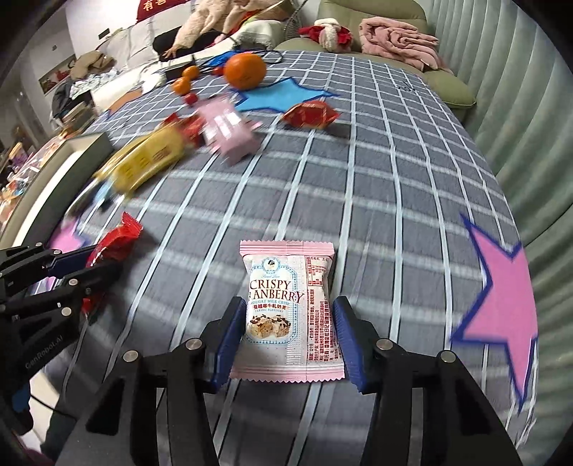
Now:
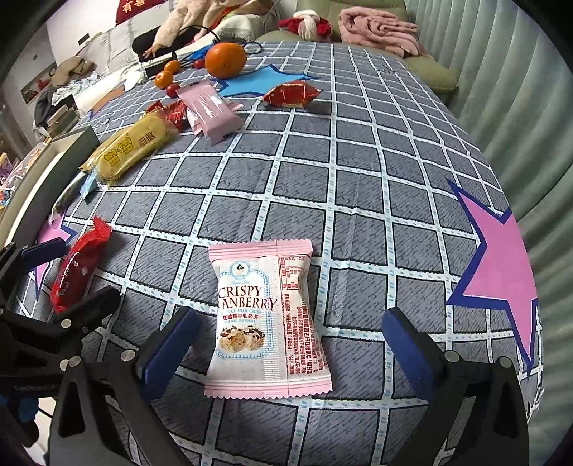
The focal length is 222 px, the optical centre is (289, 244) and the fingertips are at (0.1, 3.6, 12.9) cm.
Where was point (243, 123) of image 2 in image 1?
[261, 145]
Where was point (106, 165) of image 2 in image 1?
[121, 177]
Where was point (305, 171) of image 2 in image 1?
[321, 201]
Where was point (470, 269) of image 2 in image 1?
[474, 306]
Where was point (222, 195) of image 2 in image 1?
[239, 223]
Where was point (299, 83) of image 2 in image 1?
[319, 104]
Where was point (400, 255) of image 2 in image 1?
[407, 291]
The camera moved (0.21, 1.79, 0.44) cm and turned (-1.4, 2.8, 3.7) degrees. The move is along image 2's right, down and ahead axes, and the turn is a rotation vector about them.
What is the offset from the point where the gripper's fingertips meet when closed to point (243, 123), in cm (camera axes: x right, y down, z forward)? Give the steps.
Match in image 1: (261, 145)
Lens distortion: too large to triangulate
Estimated depth ~ 18.0 cm
Right of the camera ~ -4.2 cm
Down from the camera ~ -11.2 cm
Offset = (right, down, depth) - fingertips = (-4.2, -11.2, 18.0) - (0.1, 3.6, 12.9) = (-4.3, -14.8, 5.1) cm
If I closed now, would that point be between the fingertips? no
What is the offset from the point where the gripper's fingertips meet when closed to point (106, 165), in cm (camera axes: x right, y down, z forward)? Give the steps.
Match in image 1: (121, 177)
Lens distortion: too large to triangulate
Estimated depth ~ 14.7 cm
Right of the camera ~ -17.5 cm
Down from the camera ~ -7.5 cm
Offset = (right, down, depth) - fingertips = (-17.5, -7.5, 14.7) - (0.1, 3.6, 12.9) = (-17.6, -11.1, 1.8) cm
If I closed now, would that point be between the fingertips? no
